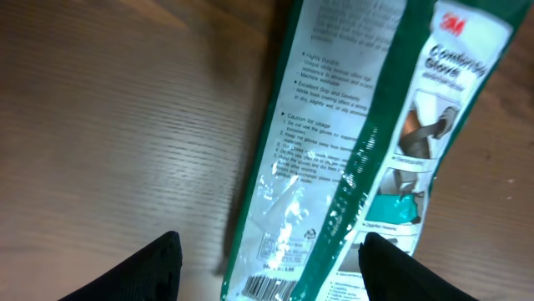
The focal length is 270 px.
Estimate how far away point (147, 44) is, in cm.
17.0
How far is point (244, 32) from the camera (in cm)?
17.4
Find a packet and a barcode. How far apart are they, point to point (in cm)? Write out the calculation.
Packet: pixel (388, 62), depth ~ 14.5 cm
Barcode: pixel (262, 284), depth ~ 19.5 cm
Gap in the image plane ~ 15.9 cm
Depth gap = 19.5 - 14.5 = 5.0 cm
Distance = sqrt(gap in the image plane**2 + depth gap**2) = sqrt(15.9**2 + 5.0**2) = 16.7 cm
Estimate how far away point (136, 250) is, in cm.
21.9
